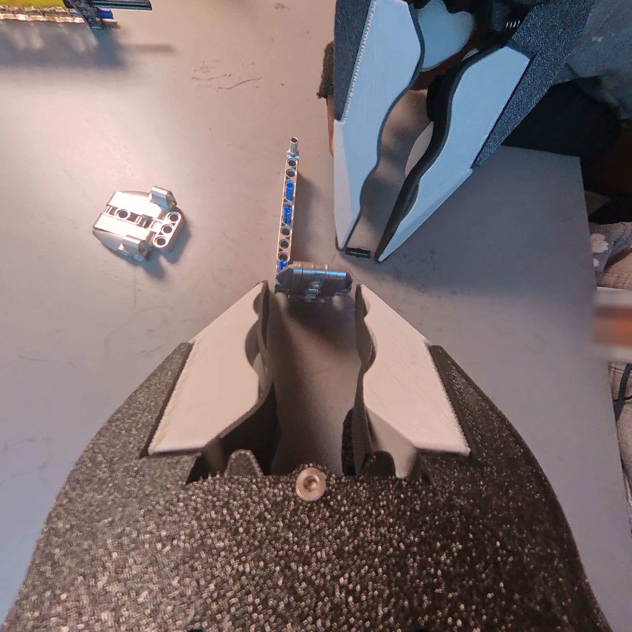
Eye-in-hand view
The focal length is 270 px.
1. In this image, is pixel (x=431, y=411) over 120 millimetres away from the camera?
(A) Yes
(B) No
B
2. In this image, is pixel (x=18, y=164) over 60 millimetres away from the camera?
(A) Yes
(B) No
A
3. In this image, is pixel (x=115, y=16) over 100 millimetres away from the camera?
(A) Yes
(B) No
A
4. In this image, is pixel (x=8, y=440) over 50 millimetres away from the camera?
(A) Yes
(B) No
A
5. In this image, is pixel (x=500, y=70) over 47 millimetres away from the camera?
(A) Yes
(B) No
A
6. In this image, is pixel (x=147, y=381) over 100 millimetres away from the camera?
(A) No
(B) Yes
A
